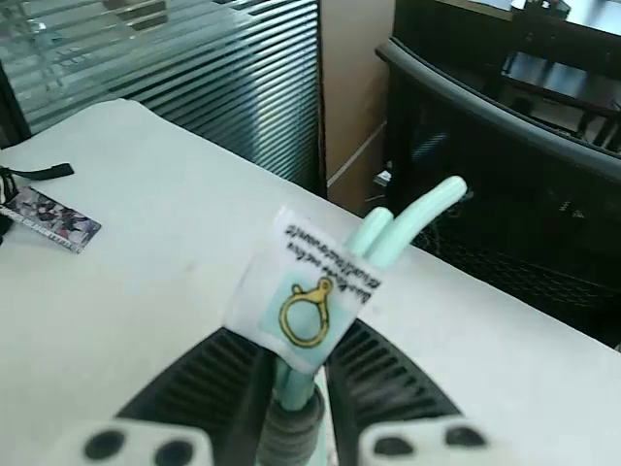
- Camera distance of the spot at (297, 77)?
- 123.8 centimeters
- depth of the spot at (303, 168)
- 147.7 centimeters
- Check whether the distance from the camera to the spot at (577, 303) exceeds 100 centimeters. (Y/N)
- N
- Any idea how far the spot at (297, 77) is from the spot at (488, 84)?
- 52.3 centimeters
